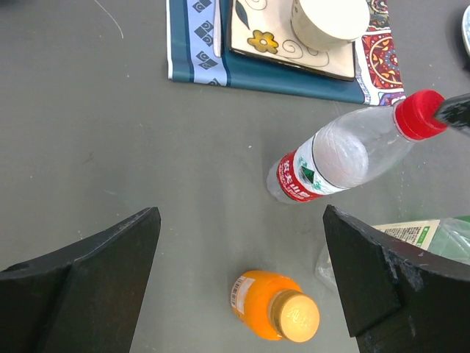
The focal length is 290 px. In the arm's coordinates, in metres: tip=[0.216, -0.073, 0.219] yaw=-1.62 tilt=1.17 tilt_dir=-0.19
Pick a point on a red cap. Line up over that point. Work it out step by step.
Red cap: pixel (415, 119)
Going straight down, the gripper lands at: (189, 238)
Error right in the image ≈ 0.113 m
Error up in the image ≈ 0.063 m
Image right, in the arm's axes = (cos(yaw), sin(yaw)) = (cos(-1.62), sin(-1.62)) = (-0.049, -0.999)
Image up, in the arm's axes = (-sin(yaw), cos(yaw)) = (0.999, -0.049)
Move = error right * image right + error up * image up = 0.113 * (-0.049, -0.999) + 0.063 * (0.999, -0.049) = (0.057, -0.116) m
Goal = tip + move = (0.216, -0.073) + (0.057, -0.116) = (0.273, -0.189) m
Length of the move = sqrt(0.057^2 + (-0.116)^2) = 0.129 m
Lined up before the move (within 0.02 m)? 0.129 >= 0.02, so no
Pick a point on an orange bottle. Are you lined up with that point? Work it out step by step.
Orange bottle: pixel (272, 304)
Going straight down, the gripper lands at: (189, 238)
Error right in the image ≈ 0.062 m
Error up in the image ≈ -0.063 m
Image right, in the arm's axes = (cos(yaw), sin(yaw)) = (cos(-1.62), sin(-1.62)) = (-0.049, -0.999)
Image up, in the arm's axes = (-sin(yaw), cos(yaw)) = (0.999, -0.049)
Move = error right * image right + error up * image up = 0.062 * (-0.049, -0.999) + (-0.063) * (0.999, -0.049) = (-0.066, -0.059) m
Goal = tip + move = (0.216, -0.073) + (-0.066, -0.059) = (0.150, -0.132) m
Length of the move = sqrt((-0.066)^2 + (-0.059)^2) = 0.089 m
Lined up (within 0.02 m)? 0.089 >= 0.02, so no
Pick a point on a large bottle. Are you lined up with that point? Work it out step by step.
Large bottle: pixel (361, 143)
Going straight down, the gripper lands at: (189, 238)
Error right in the image ≈ 0.110 m
Error up in the image ≈ 0.064 m
Image right, in the arm's axes = (cos(yaw), sin(yaw)) = (cos(-1.62), sin(-1.62)) = (-0.049, -0.999)
Image up, in the arm's axes = (-sin(yaw), cos(yaw)) = (0.999, -0.049)
Move = error right * image right + error up * image up = 0.110 * (-0.049, -0.999) + 0.064 * (0.999, -0.049) = (0.059, -0.113) m
Goal = tip + move = (0.216, -0.073) + (0.059, -0.113) = (0.275, -0.186) m
Length of the move = sqrt(0.059^2 + (-0.113)^2) = 0.127 m
Lined up (within 0.02 m)? 0.127 >= 0.02, so no
